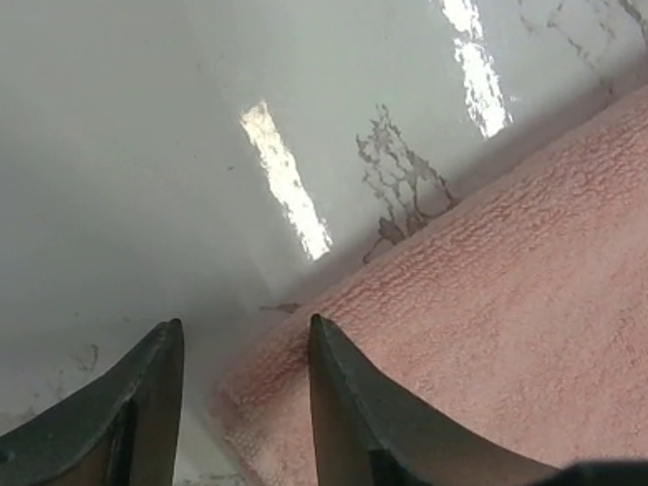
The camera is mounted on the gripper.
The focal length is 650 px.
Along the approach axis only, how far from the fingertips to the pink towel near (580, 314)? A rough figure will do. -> about 1 in
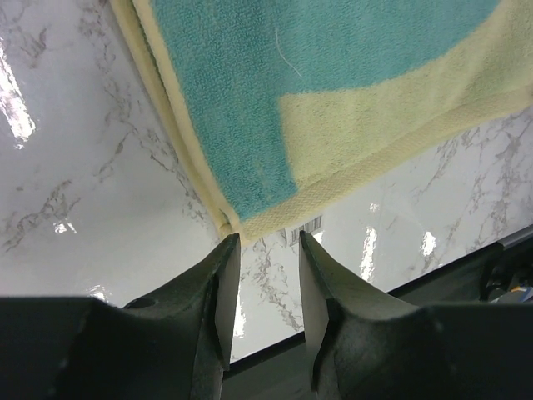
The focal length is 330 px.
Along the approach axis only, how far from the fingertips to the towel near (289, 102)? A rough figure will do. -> about 2 in
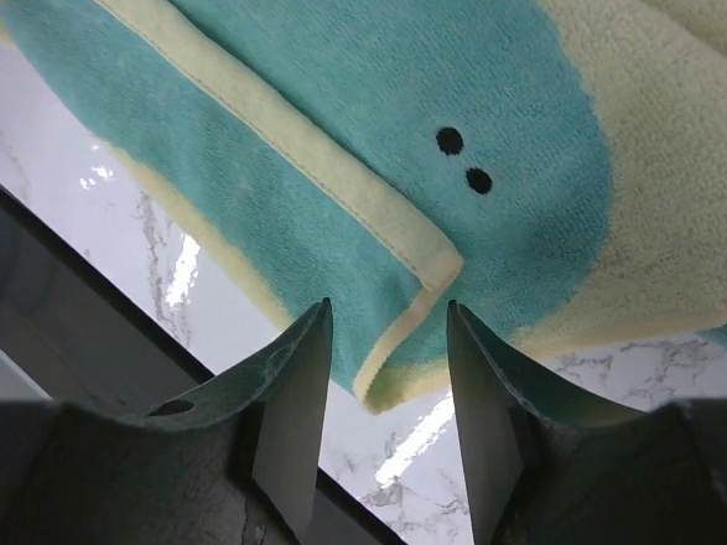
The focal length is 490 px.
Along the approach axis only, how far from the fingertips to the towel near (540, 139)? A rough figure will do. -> about 1 in
